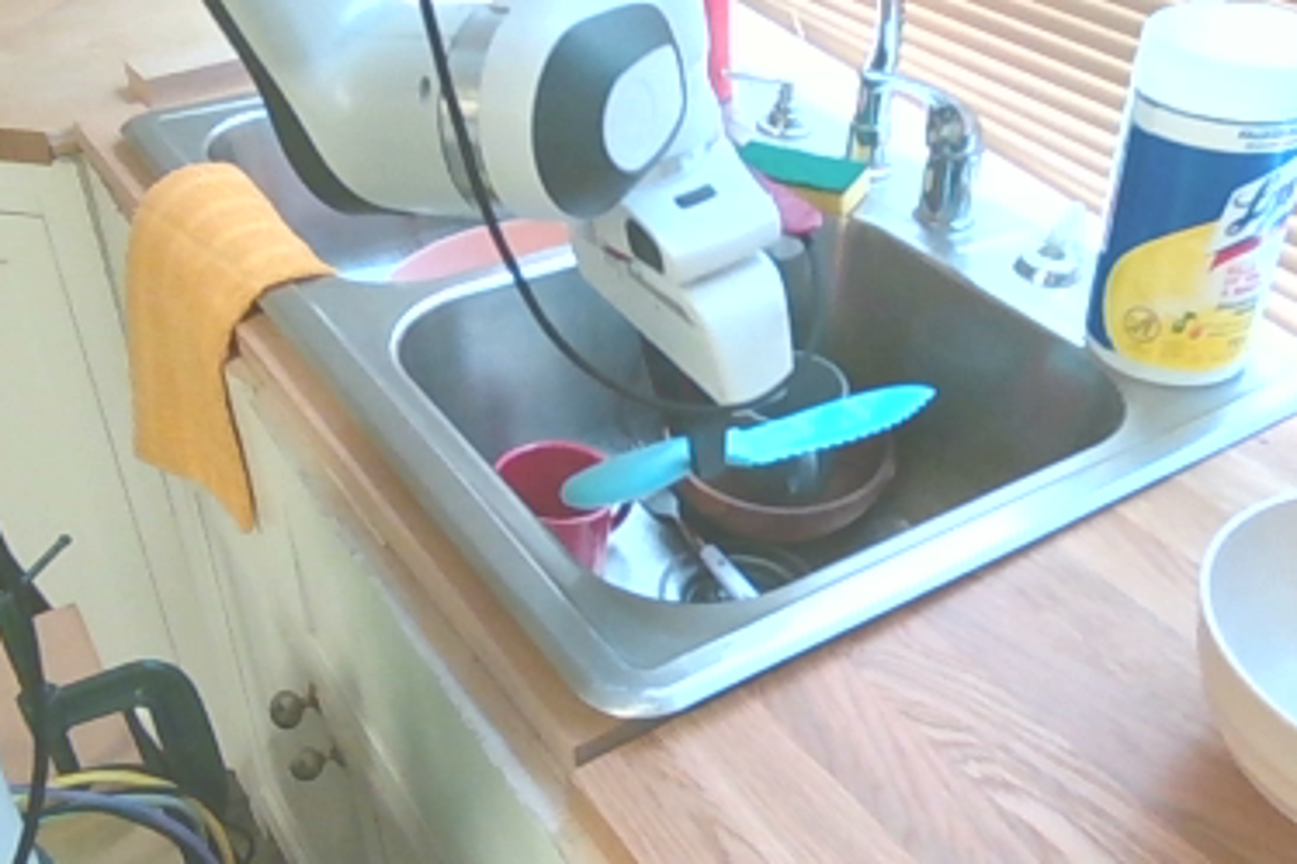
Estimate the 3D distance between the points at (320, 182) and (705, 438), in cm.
27.7
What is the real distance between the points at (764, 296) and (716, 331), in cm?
3.0
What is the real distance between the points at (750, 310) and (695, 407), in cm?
11.9
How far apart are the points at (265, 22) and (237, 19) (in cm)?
1.1
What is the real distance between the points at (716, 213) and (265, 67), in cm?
21.7
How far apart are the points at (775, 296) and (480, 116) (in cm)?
18.1
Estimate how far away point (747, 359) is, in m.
0.685
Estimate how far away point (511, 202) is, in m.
0.595
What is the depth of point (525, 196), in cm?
58.7
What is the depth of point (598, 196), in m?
0.592
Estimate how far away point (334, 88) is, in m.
0.602
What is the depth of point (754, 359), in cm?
68.6
